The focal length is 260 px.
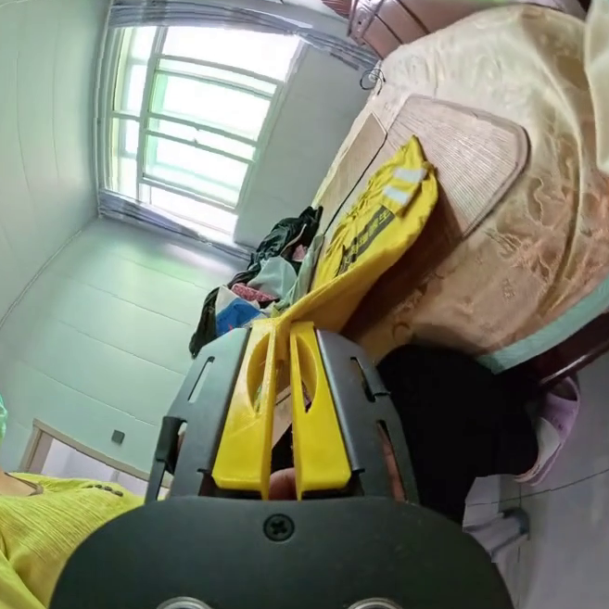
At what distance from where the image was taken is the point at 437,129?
1.573ft

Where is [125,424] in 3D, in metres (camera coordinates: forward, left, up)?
(1.932, 1.732, -1.128)

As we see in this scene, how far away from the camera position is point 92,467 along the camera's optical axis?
65.57 inches

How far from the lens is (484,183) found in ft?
0.96

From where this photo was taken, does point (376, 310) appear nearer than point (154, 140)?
Yes

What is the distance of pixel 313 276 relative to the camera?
44.00 inches

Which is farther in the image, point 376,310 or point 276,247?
point 276,247

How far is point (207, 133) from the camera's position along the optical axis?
7.893 feet

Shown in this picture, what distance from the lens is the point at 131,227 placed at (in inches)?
122.55

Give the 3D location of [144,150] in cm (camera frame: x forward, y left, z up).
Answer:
(250.7, 192.2, 196.4)

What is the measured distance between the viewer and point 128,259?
2.86 meters

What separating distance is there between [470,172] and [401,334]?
0.28m

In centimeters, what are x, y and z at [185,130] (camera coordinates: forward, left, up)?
(236.8, 128.4, 200.6)

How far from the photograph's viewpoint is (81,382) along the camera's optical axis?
6.215 ft

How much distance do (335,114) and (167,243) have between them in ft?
8.71

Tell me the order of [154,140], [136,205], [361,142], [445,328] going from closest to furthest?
[445,328] < [361,142] < [154,140] < [136,205]

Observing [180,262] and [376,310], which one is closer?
[376,310]

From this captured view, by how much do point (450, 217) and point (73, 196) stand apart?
3.92 metres

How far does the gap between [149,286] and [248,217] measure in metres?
1.51

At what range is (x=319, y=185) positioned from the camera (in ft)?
8.62

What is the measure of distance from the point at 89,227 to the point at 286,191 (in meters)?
2.85

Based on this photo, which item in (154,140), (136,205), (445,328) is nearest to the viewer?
(445,328)

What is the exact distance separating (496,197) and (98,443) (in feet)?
9.77
